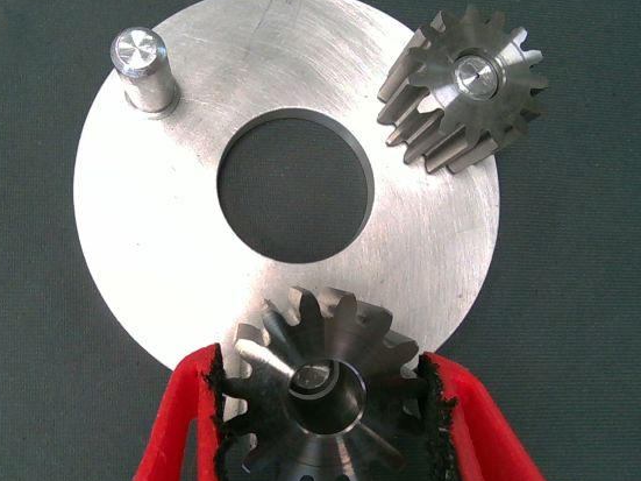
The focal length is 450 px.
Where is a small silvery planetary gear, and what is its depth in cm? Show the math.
Position in the image: (461, 87)
Opposite edges: (403, 52), (521, 134)
Size in pixels = sqrt((521 - 403)^2 + (134 - 52)^2) = 144 px
Physical size: about 3.9 cm
Depth = focal length * physical size / size in pixels = 450 * 3.9 / 144 = 12.2 cm
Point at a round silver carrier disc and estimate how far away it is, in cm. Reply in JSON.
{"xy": [262, 54], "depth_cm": 14.5}
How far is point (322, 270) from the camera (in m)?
0.141
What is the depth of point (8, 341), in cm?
13.3
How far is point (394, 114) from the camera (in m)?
0.138
